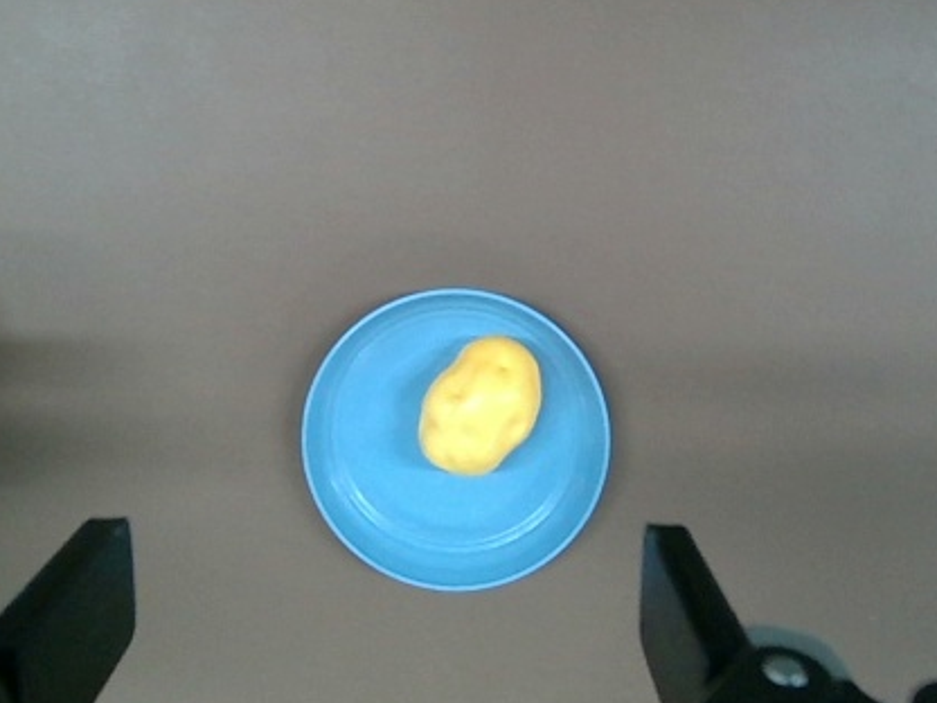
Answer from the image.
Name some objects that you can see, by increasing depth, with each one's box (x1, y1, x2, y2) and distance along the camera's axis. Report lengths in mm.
1. yellow potato: [419, 336, 541, 475], 534 mm
2. blue plate: [302, 288, 610, 590], 584 mm

